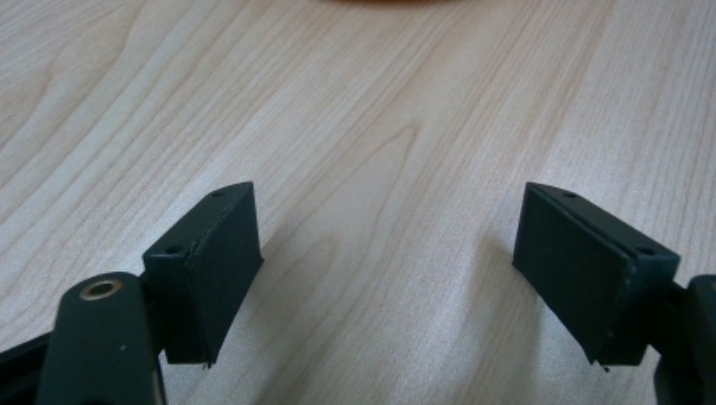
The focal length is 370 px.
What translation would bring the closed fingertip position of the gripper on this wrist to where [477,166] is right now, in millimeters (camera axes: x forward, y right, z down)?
(10, 31, -20)

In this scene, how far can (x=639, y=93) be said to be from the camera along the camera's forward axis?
0.456 ft

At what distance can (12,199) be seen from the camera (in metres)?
0.118

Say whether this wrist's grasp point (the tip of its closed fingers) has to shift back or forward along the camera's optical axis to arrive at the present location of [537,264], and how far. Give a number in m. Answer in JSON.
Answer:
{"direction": "back", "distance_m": 0.031}

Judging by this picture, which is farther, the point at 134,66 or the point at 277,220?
the point at 134,66

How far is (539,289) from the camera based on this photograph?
83mm

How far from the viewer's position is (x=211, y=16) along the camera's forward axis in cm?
15.9

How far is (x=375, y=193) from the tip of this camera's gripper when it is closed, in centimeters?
1.2

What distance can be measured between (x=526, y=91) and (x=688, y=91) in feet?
0.206

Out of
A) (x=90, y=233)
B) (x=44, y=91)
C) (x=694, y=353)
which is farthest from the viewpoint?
(x=44, y=91)

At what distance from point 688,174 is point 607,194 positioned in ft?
0.102

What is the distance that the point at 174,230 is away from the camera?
72 mm

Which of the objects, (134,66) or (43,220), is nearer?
(43,220)

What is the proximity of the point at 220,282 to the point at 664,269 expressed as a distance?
79mm

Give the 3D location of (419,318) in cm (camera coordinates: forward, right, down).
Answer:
(10.1, 1.7, 3.2)

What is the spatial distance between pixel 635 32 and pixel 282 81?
0.150 m

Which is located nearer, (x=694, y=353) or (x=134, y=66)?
(x=694, y=353)

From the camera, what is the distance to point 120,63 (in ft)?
0.479

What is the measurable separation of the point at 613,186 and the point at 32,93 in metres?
0.212

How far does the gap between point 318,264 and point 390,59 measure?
8.8 centimetres

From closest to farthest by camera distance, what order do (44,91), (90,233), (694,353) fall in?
(694,353) < (90,233) < (44,91)

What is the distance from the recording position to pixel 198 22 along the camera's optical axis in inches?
6.19

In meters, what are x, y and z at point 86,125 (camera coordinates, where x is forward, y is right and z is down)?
(0.132, -0.098, -0.028)

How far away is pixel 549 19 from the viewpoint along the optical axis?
15.9 centimetres

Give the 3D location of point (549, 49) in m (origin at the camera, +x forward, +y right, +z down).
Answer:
(0.150, 0.079, -0.063)

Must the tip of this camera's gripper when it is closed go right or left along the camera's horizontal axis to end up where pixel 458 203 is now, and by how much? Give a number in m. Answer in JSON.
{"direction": "right", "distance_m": 0.022}

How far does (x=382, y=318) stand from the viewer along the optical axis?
0.101 meters
